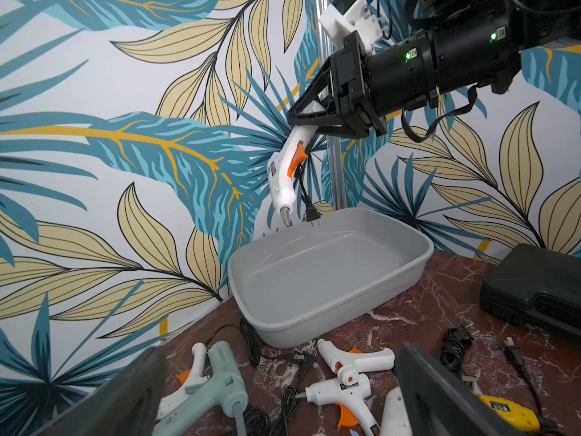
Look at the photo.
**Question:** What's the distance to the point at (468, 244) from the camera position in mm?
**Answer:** 689 mm

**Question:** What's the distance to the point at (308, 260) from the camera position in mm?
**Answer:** 738 mm

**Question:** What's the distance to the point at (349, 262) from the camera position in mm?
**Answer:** 704 mm

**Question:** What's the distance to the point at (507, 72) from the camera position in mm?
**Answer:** 206 mm

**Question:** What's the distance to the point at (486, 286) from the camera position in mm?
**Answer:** 483 mm

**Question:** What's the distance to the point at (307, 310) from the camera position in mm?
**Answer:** 567 mm

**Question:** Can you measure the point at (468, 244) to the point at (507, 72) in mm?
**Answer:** 602 mm

